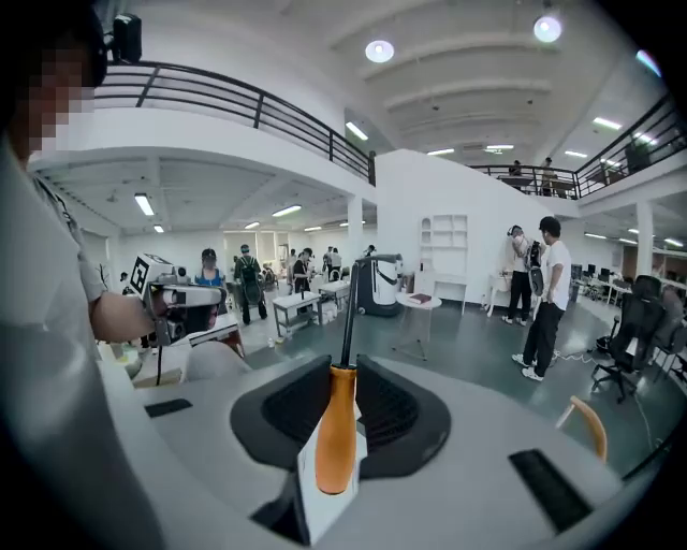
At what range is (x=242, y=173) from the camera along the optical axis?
6.638ft

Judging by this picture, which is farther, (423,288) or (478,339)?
(423,288)

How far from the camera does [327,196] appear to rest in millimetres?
3504

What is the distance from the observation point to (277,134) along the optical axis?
187.8cm

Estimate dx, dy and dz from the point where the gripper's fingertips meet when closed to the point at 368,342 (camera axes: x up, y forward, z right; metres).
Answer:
(-0.792, 1.906, 0.314)

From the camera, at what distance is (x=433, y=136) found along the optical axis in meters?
4.580

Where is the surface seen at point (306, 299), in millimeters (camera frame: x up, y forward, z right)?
(-332, 2388, -581)

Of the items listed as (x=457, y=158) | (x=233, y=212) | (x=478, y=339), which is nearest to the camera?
(x=478, y=339)

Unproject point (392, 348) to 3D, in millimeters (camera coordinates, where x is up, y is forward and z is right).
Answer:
(-869, 1839, 574)

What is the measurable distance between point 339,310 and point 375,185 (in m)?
3.073

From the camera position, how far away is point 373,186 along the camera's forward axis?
3.445m

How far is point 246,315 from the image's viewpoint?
2.904 metres

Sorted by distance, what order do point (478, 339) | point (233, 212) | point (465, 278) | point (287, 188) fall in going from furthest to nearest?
point (233, 212) → point (287, 188) → point (465, 278) → point (478, 339)

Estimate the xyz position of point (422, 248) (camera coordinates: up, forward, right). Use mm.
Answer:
(588, 3143, 1597)

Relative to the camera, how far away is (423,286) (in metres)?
2.845

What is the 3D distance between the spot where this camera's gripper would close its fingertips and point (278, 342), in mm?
2216

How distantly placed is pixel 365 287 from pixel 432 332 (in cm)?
127.8

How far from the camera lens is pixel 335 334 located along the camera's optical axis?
7.289 ft

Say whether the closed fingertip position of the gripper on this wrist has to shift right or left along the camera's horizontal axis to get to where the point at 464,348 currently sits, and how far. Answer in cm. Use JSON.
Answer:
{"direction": "right", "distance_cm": 146.2}

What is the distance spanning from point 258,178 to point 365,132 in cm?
375.3

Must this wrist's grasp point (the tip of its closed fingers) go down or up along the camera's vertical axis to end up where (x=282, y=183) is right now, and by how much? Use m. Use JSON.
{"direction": "up", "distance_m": 1.658}

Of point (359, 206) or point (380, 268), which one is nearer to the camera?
point (380, 268)

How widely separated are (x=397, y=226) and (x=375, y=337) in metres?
2.470

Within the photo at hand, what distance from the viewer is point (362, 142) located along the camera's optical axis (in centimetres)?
445.8

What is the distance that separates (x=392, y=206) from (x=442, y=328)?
2.701 metres

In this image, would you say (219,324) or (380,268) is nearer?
(219,324)

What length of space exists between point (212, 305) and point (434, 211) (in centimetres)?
358.5
